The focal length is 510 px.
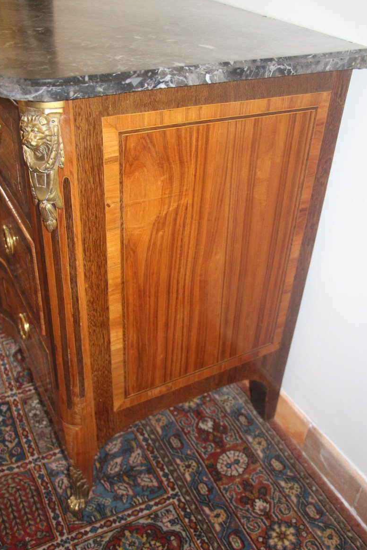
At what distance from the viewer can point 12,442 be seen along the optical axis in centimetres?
145

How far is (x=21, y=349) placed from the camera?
65.5 inches

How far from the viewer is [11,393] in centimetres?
161

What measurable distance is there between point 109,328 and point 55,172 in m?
0.36

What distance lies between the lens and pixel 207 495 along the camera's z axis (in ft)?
4.35

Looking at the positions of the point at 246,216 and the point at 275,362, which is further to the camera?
the point at 275,362

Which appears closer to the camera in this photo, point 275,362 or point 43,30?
point 43,30

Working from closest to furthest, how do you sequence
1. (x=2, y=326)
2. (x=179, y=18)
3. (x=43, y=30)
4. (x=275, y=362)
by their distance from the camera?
1. (x=43, y=30)
2. (x=179, y=18)
3. (x=275, y=362)
4. (x=2, y=326)

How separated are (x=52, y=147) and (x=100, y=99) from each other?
4.2 inches

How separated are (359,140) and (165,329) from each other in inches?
23.3

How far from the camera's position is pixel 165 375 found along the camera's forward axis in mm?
1201

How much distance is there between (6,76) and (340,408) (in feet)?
3.61

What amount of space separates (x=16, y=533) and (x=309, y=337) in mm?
894

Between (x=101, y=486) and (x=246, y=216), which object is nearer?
(x=246, y=216)

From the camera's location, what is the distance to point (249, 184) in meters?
1.04

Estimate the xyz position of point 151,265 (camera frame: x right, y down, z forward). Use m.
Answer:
(-0.06, -0.02, 1.02)

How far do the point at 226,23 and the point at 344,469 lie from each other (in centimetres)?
114

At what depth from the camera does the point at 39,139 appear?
0.76 m

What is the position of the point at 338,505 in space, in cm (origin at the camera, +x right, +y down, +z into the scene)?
(41, 61, 132)

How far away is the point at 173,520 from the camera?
4.16 ft

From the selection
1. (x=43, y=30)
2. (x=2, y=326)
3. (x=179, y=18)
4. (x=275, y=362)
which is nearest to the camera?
(x=43, y=30)

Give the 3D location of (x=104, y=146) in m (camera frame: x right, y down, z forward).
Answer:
(-0.13, -0.21, 0.83)

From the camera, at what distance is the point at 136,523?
1255mm
